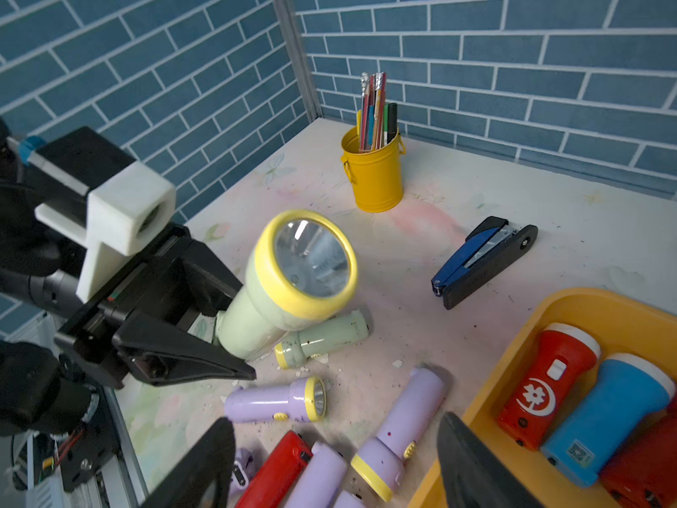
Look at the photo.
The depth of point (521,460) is twenty-seven centimetres.
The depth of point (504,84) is forty-nine centimetres.
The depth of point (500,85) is fifty centimetres.
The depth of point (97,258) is thirteen centimetres.
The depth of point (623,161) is forty-four centimetres.
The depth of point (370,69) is sixty-five centimetres.
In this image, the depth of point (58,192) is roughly twelve centimetres.
